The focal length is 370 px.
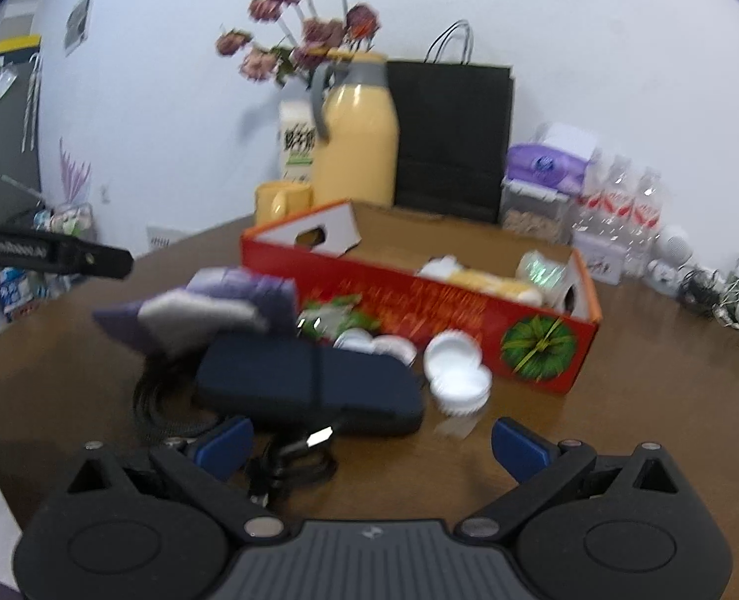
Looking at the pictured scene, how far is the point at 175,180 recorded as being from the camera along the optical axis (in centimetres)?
108.0

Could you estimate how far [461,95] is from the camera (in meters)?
0.556

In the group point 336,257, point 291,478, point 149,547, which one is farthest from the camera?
point 336,257

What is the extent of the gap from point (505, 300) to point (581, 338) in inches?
2.59

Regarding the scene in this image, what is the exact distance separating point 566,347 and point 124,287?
49.4 centimetres

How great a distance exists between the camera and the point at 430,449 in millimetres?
216

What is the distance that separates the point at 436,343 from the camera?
0.265 meters

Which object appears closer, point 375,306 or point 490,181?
point 375,306

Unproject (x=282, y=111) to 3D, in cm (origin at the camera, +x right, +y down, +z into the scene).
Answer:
(-16.7, -37.0, 63.6)

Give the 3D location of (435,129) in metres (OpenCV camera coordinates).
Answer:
(0.117, -0.309, 0.605)

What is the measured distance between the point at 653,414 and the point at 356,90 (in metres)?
0.570

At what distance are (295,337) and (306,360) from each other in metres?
0.034

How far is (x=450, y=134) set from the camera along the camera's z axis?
59.5 cm

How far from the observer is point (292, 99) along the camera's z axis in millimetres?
810

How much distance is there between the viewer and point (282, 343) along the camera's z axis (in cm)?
23.1

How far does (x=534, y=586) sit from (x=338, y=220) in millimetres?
494

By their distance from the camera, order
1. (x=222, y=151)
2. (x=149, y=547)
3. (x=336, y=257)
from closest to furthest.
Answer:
(x=149, y=547), (x=336, y=257), (x=222, y=151)

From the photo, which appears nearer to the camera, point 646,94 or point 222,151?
point 646,94

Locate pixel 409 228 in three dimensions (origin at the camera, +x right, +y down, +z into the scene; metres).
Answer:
(0.056, -0.100, 0.507)

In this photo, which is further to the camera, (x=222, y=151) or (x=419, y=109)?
(x=222, y=151)

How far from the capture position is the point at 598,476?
0.073 metres

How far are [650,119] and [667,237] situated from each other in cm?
23.7

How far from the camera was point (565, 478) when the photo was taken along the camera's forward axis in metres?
0.067
